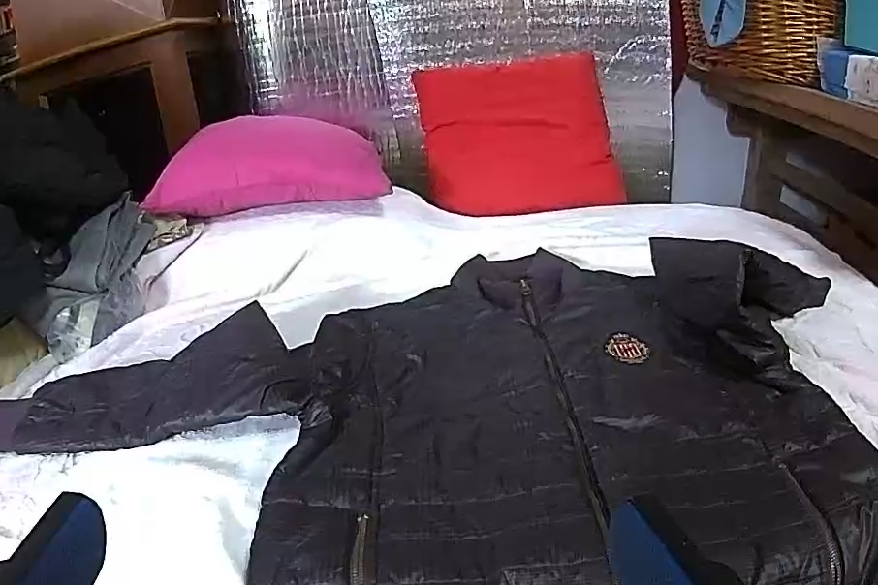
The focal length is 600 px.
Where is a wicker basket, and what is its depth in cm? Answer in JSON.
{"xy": [794, 8], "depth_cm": 68.9}
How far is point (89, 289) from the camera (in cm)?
81.3
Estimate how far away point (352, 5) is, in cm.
119.2
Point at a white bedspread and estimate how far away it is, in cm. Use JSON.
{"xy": [180, 502], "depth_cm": 49.1}
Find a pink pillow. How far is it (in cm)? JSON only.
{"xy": [250, 161], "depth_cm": 91.5}
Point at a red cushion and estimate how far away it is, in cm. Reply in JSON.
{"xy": [514, 135], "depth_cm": 114.1}
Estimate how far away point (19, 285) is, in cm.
71.7
